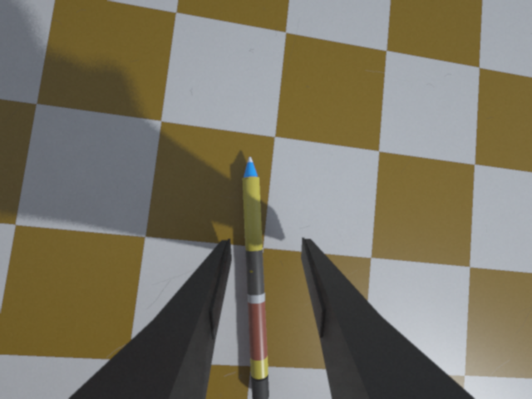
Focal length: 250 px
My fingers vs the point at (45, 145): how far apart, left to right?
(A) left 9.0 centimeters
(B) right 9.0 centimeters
A
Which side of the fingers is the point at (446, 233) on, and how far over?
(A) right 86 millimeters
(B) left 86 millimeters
A
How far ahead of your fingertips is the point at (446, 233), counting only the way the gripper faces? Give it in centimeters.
1.7 centimeters.
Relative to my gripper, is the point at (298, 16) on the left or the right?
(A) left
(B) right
B
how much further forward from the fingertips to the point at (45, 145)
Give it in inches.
0.6 inches.
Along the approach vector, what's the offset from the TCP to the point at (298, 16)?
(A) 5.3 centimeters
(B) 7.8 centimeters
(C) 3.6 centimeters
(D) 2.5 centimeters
A
